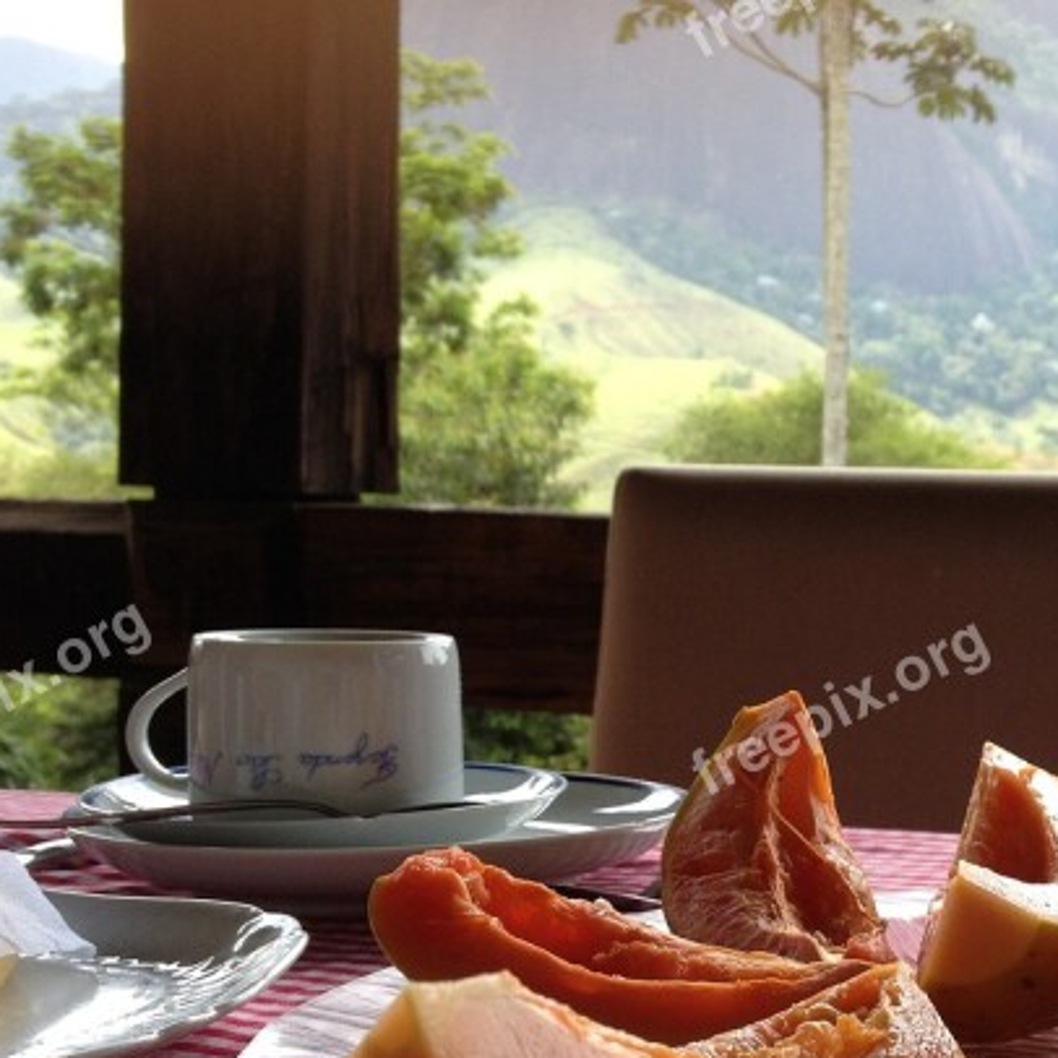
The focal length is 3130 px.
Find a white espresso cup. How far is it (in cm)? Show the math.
Location: (314, 720)
Opposite edges: (128, 720), (459, 717)
Apparent span = sqrt((459 - 128)**2 + (720 - 717)**2) = 331 px
True span ~ 10.8 cm
Depth = focal length * true span / apparent span = 3130 * 10.8 / 331 = 102.1 cm
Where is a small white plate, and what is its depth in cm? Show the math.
Location: (353, 871)
Opposite edges: (87, 850), (676, 809)
Apparent span = sqrt((676 - 87)**2 + (850 - 809)**2) = 590 px
True span ~ 18.5 cm
Depth = focal length * true span / apparent span = 3130 * 18.5 / 590 = 98.1 cm
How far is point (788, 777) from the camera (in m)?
0.871
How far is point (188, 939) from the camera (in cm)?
87.2
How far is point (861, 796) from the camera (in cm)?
143.4
